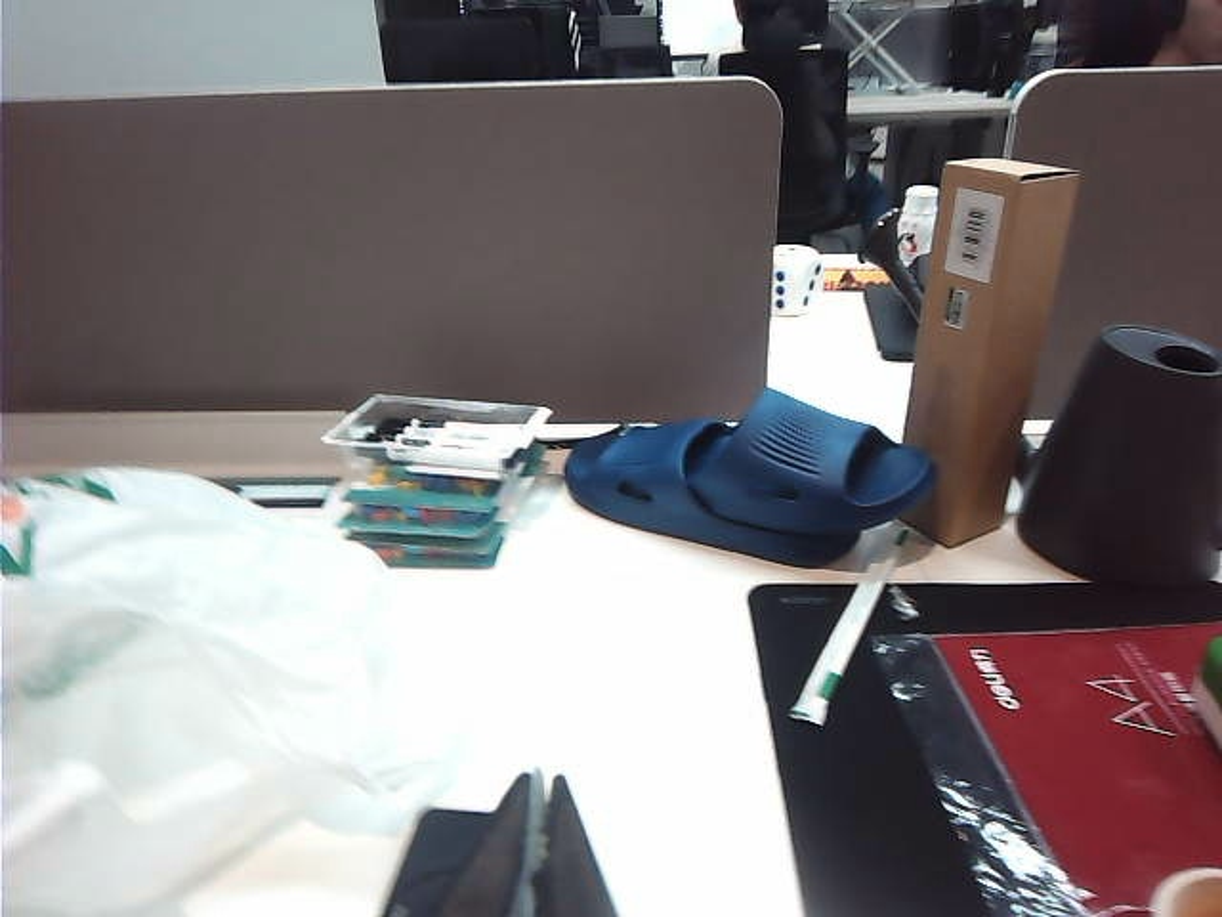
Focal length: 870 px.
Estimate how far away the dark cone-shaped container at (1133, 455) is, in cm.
64.9
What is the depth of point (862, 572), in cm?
68.0
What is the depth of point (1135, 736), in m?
0.516
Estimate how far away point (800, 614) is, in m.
0.635
